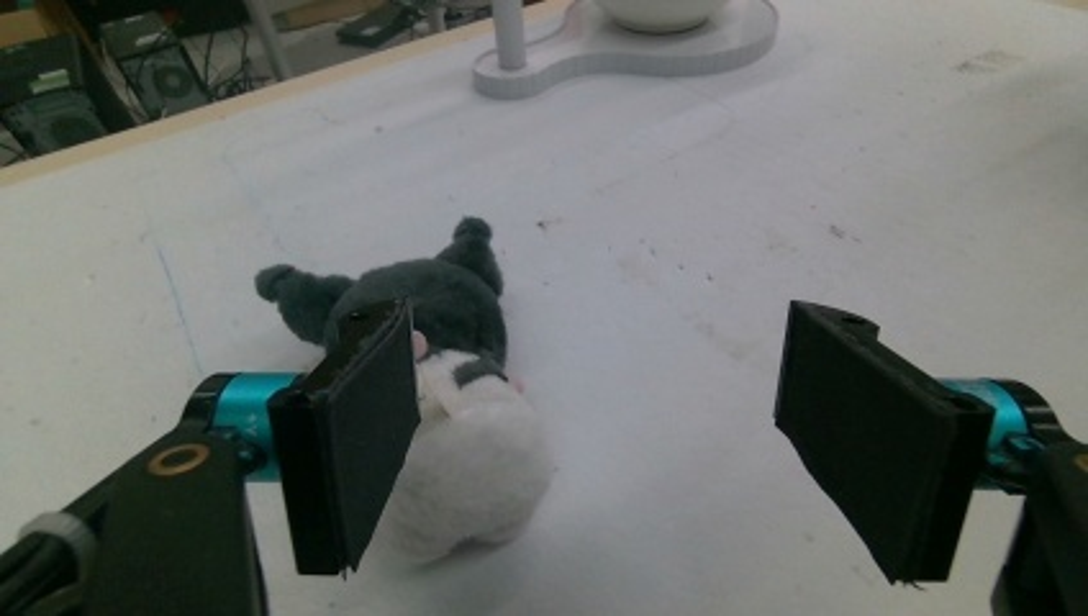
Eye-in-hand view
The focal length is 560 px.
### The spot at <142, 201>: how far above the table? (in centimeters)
0.0

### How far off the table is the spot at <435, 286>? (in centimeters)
5.2

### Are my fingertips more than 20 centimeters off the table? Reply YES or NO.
NO

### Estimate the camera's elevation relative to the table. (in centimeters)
18.0

